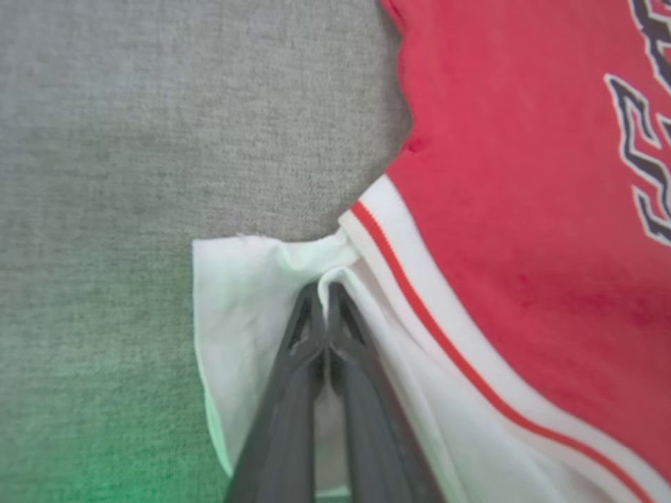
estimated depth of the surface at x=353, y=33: 10.3 cm
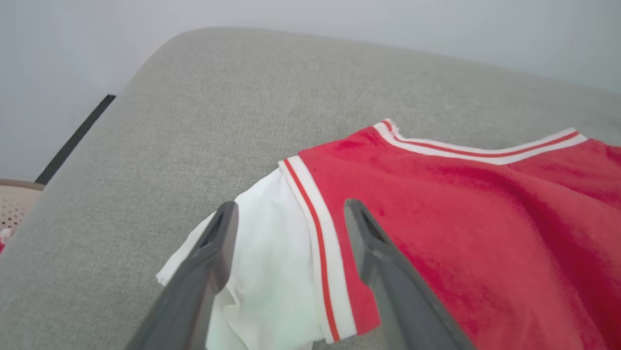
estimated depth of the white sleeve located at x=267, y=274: 17.2 cm
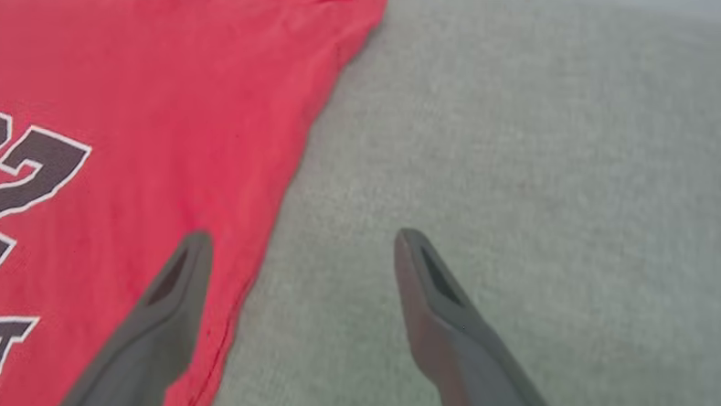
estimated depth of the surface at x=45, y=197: 20.7 cm
